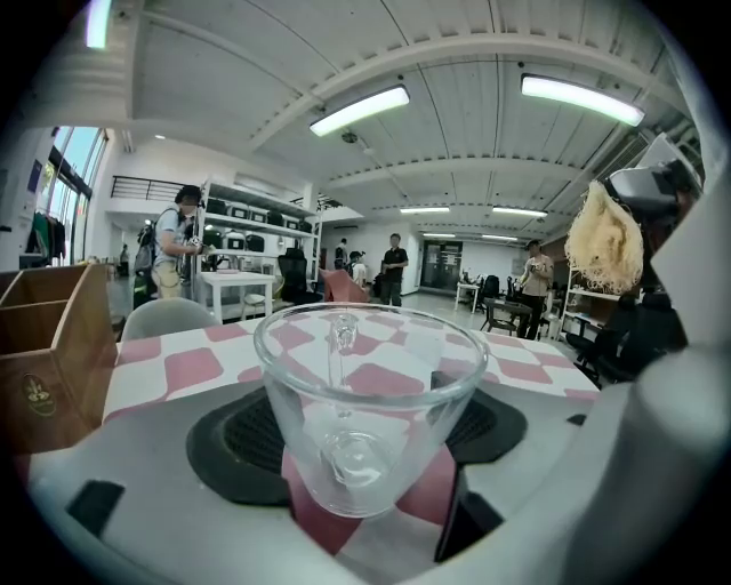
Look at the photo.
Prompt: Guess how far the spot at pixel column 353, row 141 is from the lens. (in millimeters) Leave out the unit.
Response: 1739

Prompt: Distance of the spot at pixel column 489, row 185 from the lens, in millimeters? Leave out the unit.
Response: 2719

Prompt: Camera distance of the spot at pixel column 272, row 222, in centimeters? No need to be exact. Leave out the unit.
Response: 234

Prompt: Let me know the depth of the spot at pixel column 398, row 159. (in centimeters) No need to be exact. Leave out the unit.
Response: 254

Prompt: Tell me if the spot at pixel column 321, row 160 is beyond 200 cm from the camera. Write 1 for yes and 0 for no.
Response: 1

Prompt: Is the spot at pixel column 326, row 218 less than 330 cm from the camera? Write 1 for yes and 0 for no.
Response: 0

